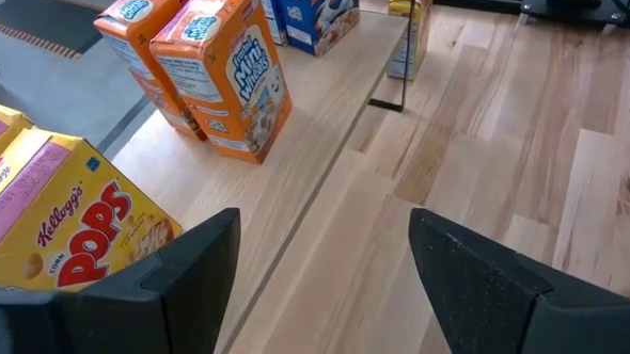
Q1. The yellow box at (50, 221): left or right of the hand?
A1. left

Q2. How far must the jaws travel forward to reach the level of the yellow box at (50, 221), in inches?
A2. 2.3

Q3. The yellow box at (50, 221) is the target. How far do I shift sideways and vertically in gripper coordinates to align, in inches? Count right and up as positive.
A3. (-5.4, -1.3)

